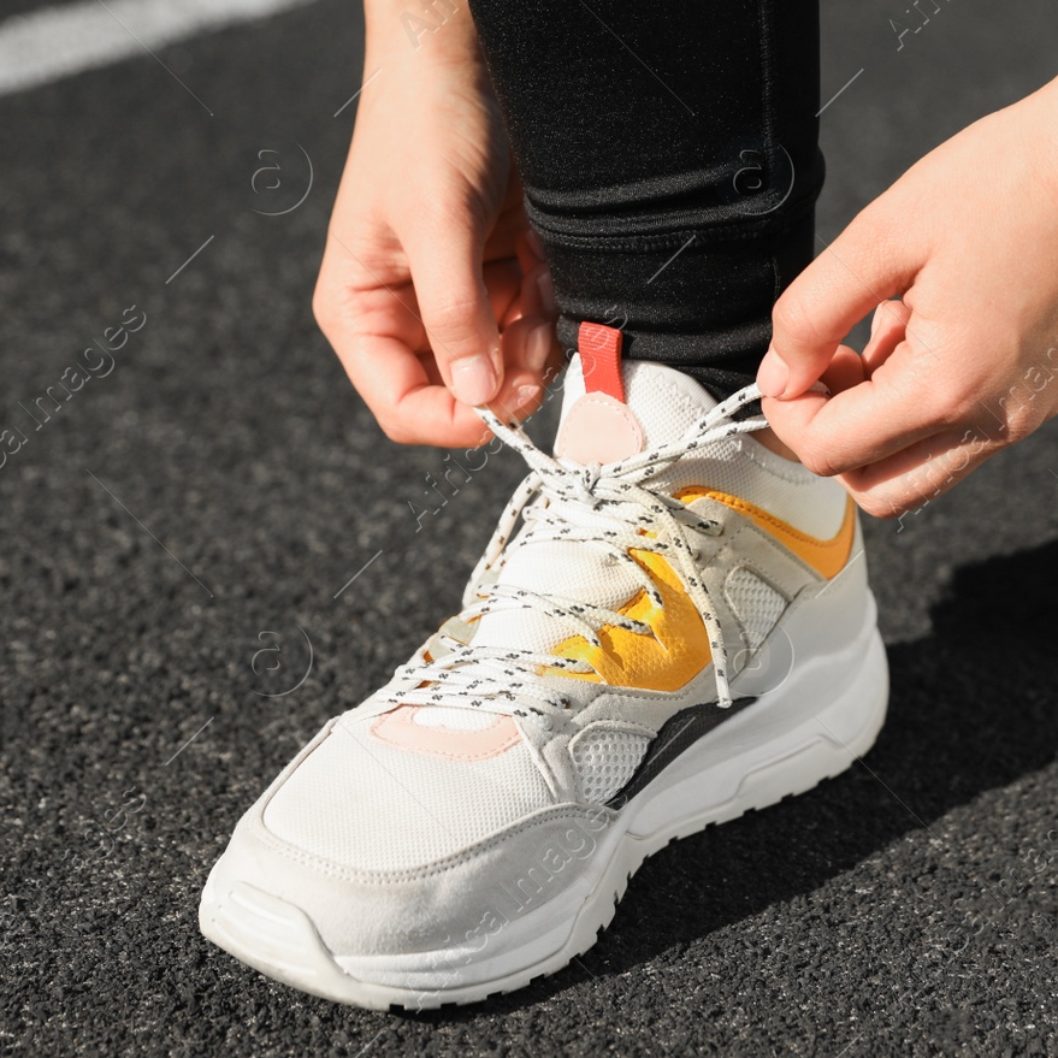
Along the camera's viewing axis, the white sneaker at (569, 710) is 65.7cm out.
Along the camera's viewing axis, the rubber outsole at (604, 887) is 65.7cm out.
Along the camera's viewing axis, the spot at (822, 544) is 70.4cm out.
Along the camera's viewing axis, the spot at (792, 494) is 69.4cm out.
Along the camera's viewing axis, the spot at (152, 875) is 68.0cm out.
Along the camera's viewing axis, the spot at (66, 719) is 74.8cm out.
